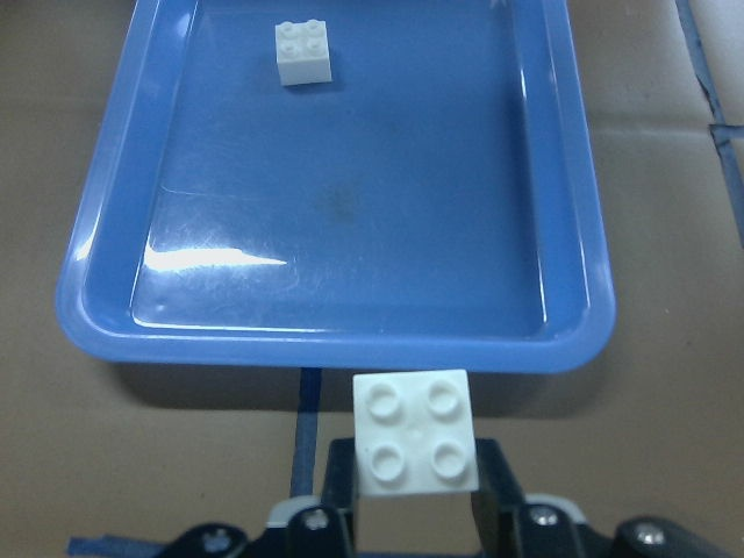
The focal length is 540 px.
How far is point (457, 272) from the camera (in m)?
0.289
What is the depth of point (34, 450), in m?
0.253
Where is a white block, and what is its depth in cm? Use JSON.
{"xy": [414, 436], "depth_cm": 14.6}
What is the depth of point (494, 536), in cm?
13.0
